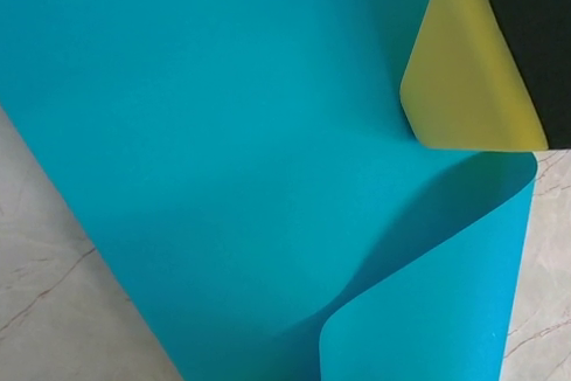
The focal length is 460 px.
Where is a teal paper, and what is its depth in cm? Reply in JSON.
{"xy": [207, 108], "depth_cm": 9.2}
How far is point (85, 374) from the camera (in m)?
0.086
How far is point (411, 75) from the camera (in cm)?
9.6
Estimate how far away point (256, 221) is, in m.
0.095
